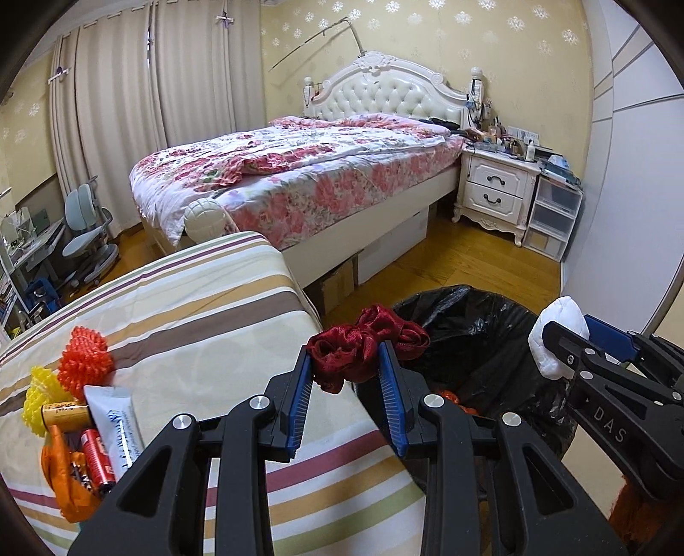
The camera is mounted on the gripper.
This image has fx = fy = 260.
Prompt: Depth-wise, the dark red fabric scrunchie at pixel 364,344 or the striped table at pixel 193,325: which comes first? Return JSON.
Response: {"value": "dark red fabric scrunchie"}

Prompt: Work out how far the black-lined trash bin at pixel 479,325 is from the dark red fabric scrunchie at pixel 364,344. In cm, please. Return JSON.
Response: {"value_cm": 26.4}

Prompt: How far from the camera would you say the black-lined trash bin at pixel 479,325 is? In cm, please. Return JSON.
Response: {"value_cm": 31.4}

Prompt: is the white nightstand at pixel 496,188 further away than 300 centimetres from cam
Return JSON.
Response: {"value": false}

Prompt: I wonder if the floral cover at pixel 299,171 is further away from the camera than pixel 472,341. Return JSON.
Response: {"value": true}

